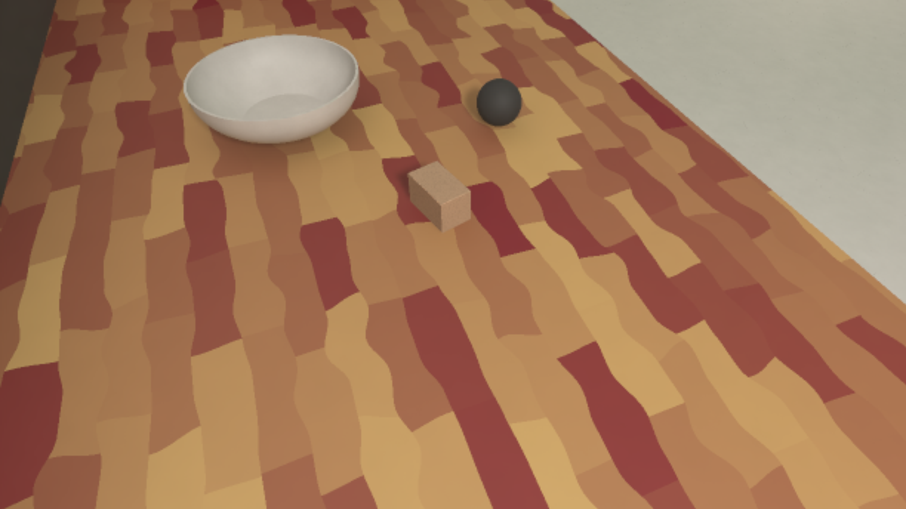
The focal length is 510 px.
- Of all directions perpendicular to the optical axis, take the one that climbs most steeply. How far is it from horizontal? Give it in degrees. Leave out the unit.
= 43
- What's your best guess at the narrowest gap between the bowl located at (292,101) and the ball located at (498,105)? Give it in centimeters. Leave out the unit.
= 17.1
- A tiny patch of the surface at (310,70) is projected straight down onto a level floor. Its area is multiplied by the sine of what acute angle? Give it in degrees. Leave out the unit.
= 46
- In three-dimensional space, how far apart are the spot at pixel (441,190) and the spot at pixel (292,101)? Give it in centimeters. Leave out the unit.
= 35.7
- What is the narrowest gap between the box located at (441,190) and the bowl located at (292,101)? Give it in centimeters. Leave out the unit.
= 15.7
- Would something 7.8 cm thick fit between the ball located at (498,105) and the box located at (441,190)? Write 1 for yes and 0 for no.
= 1
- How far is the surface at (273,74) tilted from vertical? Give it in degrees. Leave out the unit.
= 50
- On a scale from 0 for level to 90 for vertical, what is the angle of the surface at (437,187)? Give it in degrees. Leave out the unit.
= 1
